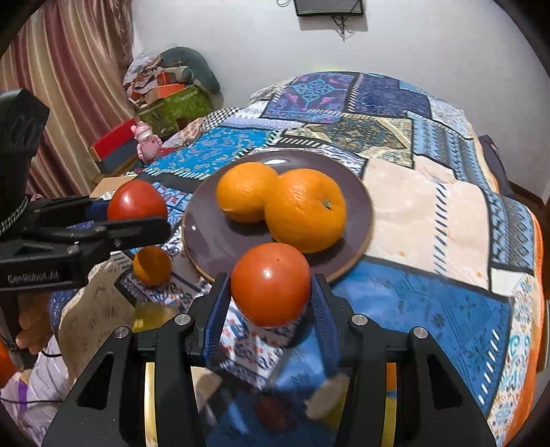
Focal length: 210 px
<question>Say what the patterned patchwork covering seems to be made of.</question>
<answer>fabric</answer>
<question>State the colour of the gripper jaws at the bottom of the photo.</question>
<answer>black</answer>
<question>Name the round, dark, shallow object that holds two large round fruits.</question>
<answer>a plate or shallow bowl</answer>
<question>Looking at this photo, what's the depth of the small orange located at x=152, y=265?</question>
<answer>around 164 mm</answer>
